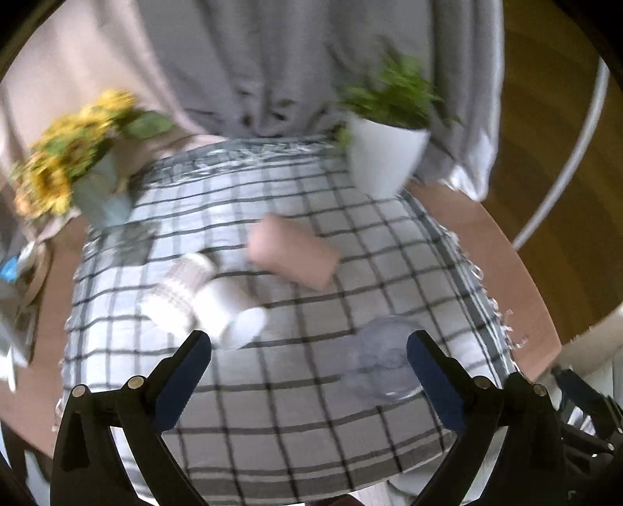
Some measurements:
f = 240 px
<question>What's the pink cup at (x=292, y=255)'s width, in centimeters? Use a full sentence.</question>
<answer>The real width of the pink cup at (x=292, y=255) is roughly 6.5 centimeters.</answer>
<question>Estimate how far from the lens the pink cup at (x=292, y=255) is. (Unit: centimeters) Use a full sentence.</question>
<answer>The distance between the lens and the pink cup at (x=292, y=255) is 27.8 centimeters.</answer>
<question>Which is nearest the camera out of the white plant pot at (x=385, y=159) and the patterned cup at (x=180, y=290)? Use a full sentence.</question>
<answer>Checking the white plant pot at (x=385, y=159) against the patterned cup at (x=180, y=290), the one with less depth is the patterned cup.</answer>
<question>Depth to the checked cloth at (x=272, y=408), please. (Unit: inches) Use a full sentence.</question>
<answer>The camera sees the checked cloth at (x=272, y=408) at a depth of 9.0 inches.</answer>
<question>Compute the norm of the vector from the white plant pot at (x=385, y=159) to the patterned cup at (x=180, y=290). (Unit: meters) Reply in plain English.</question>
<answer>Straight-line distance, the white plant pot at (x=385, y=159) to the patterned cup at (x=180, y=290): 0.353 meters.</answer>
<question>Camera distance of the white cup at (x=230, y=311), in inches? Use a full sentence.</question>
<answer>The camera is separated from the white cup at (x=230, y=311) by 8.9 inches.</answer>
